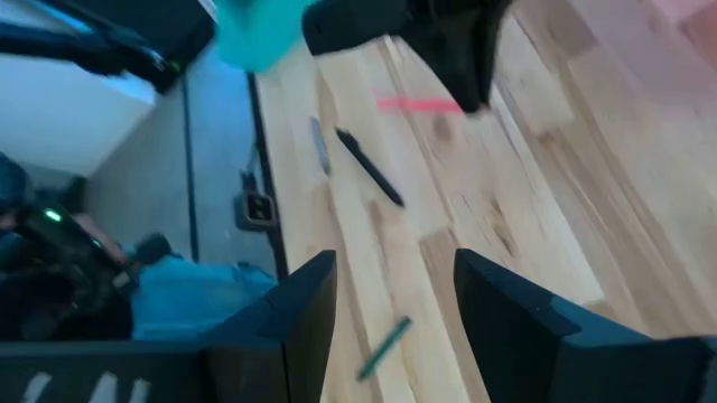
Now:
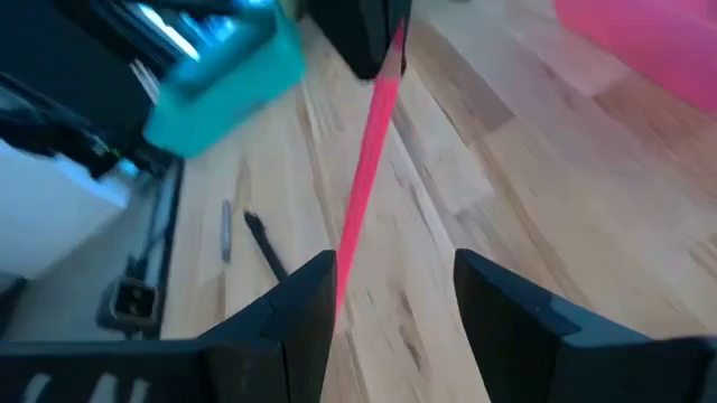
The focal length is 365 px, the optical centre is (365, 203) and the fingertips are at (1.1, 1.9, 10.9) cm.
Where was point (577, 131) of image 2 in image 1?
[658, 60]
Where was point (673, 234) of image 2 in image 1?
out of view
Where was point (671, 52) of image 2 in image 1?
out of view
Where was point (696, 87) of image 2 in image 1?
out of view
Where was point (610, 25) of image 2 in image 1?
out of view
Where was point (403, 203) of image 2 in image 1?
[490, 126]
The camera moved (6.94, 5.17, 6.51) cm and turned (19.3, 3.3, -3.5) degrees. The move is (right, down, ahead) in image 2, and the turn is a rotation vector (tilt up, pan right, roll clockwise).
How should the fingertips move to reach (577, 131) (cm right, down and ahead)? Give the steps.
In image 1: (658, 60)
Lens distortion: small
With the camera's turn undone = (658, 60) rotated by (-19.3, -3.3, 3.5) degrees = (613, 208)
Shift in y = 208 - 131 = 77 px
Pixels from centre = 208 - 203 = 5 px
Depth = (focal length · move down - pixels from centre · move ahead) / shift = (365 · 5.17 - 5 · 6.51) / 77 = (1887.05 - 32.55) / 77 = 1854.5 / 77 = 24.1 cm
Right of the camera = (x - centre x) · depth / focal length = (577 - 365) · 24.1 / 365 = 14.0 cm
Down from the camera = (y - centre y) · depth / focal length = (131 - 203) · 24.1 / 365 = -4.8 cm
Offset = (right, down, depth) - fingertips = (14.0, -4.8, 24.1) - (1.1, 1.9, 10.9) = (12.9, -6.7, 13.2) cm
Would the fingertips close on that exact spot? no
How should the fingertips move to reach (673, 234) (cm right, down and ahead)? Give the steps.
In image 1: out of view, so can't triangulate
Depth by eye ≈ 19.0 cm
Right of the camera ≈ 16.3 cm
Down from the camera ≈ 1.6 cm
Offset = (right, down, depth) - fingertips = (16.3, 1.6, 19.0) - (1.1, 1.9, 10.9) = (15.2, -0.3, 8.1) cm
Would the fingertips close on that exact spot? no
